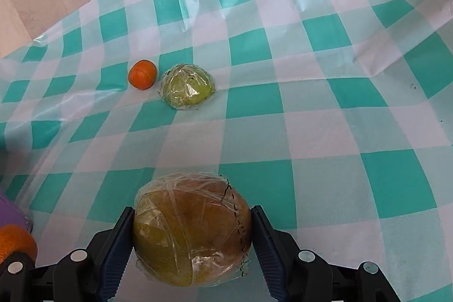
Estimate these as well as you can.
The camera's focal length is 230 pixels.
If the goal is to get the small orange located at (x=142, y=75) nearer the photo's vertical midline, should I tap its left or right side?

left

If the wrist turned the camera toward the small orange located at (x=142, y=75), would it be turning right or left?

left

